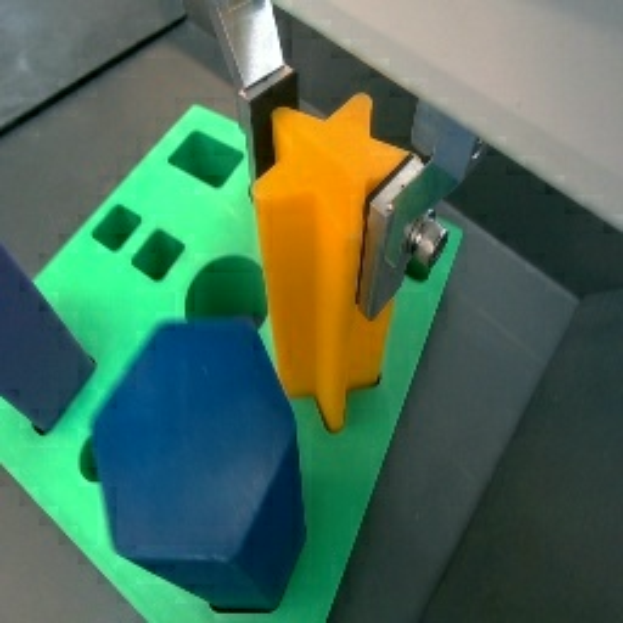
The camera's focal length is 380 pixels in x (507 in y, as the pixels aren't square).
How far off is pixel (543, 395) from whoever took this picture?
239 mm.
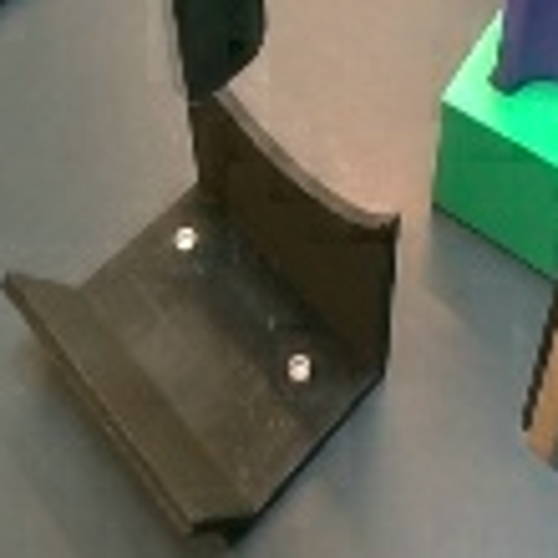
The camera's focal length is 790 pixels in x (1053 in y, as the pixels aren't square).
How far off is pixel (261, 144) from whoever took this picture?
331 mm.
